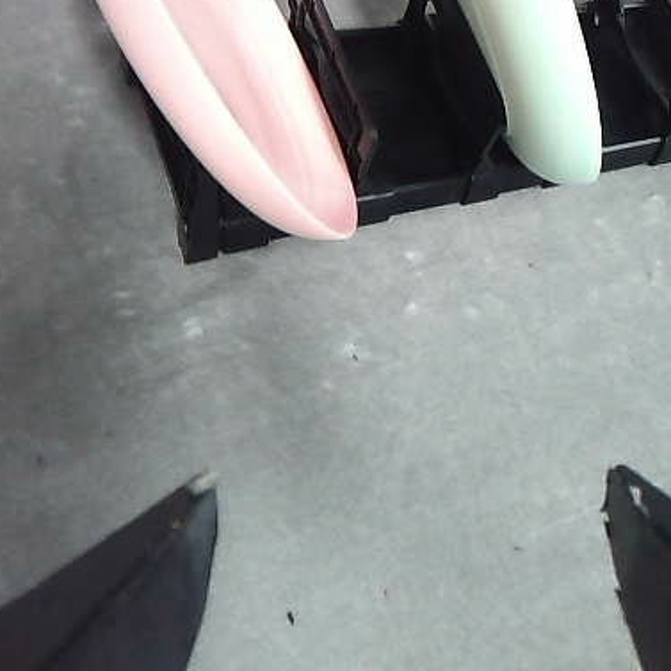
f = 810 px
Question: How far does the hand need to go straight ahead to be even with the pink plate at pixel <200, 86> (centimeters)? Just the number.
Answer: 16.5

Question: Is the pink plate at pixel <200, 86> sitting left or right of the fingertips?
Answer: left

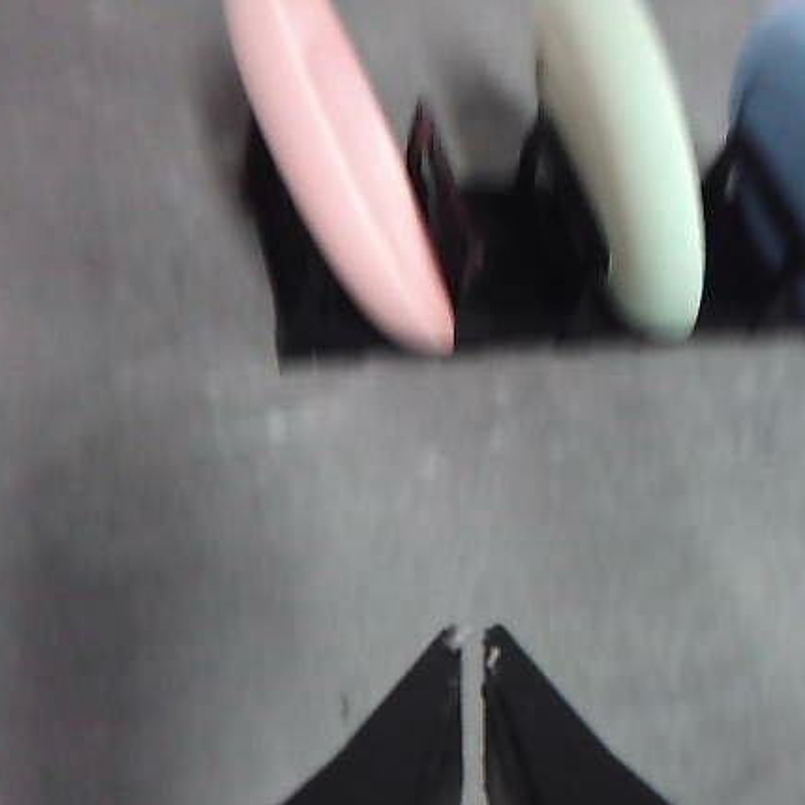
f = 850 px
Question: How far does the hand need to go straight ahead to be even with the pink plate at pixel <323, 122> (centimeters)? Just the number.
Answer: 20.5

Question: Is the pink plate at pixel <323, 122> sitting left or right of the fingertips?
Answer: left

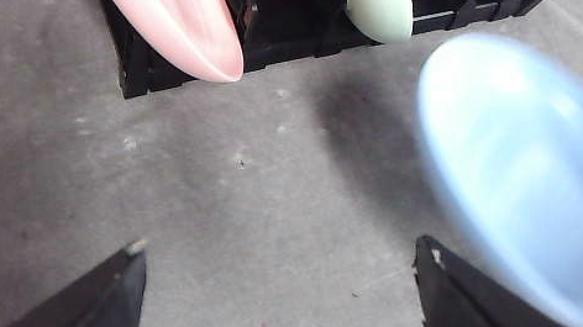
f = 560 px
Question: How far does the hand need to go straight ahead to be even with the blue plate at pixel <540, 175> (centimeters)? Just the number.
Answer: 24.2

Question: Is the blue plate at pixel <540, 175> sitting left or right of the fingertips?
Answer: right

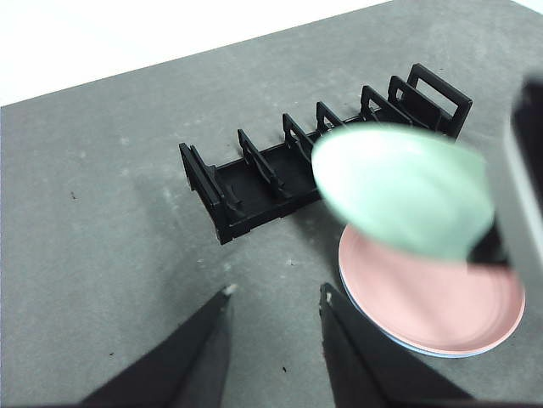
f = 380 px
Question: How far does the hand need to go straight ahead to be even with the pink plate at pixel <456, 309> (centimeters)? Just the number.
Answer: 25.4

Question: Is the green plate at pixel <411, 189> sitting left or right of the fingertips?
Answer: right

